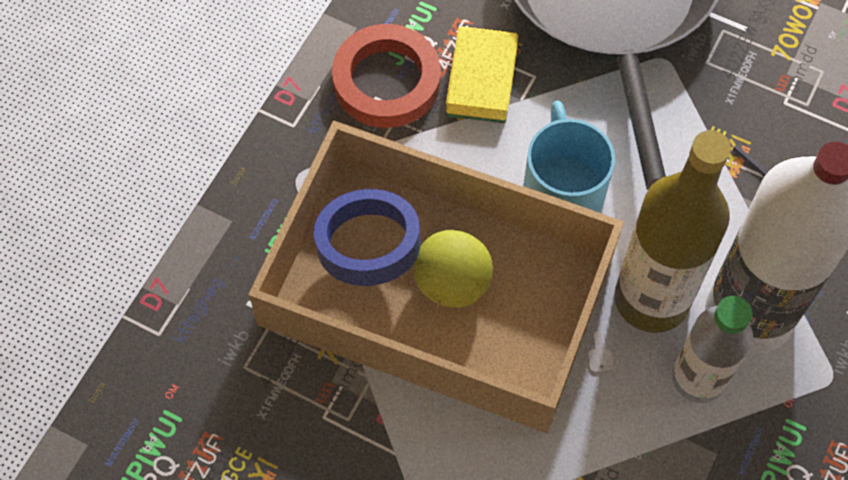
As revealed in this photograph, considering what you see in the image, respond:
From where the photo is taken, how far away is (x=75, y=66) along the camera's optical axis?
221.1cm

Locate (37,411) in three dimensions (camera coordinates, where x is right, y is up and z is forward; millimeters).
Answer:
(-554, -246, 1960)

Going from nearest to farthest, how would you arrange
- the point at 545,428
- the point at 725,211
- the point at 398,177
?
the point at 725,211, the point at 545,428, the point at 398,177

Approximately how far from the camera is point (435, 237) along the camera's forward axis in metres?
1.300

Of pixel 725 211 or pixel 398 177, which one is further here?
pixel 398 177

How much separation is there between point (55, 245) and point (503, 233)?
3.108 ft

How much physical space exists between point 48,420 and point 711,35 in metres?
1.083

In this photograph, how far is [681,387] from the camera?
4.237ft

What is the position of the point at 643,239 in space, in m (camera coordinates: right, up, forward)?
(0.191, 0.000, 1.192)

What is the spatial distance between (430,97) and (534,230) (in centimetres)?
18.0

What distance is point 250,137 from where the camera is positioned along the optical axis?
1.425 meters

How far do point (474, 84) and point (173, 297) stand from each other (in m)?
0.378

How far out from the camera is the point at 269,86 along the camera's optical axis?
7.205ft

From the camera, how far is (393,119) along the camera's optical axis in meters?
1.416

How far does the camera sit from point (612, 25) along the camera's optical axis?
1.481 metres

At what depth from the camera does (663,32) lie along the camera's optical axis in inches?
58.17

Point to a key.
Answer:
(600,356)
